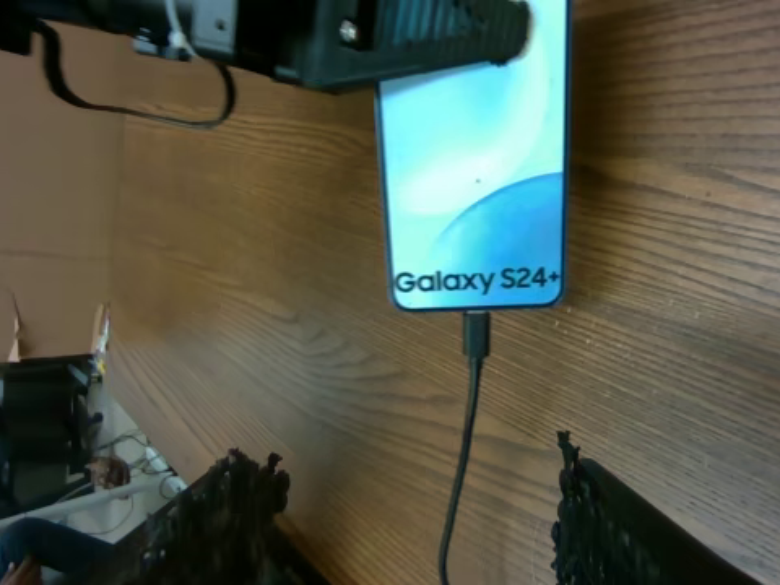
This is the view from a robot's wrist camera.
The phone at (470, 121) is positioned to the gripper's right.
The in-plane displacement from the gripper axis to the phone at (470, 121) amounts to 18 millimeters to the right and 45 millimeters up.
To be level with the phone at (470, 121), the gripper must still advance 145 millimeters.
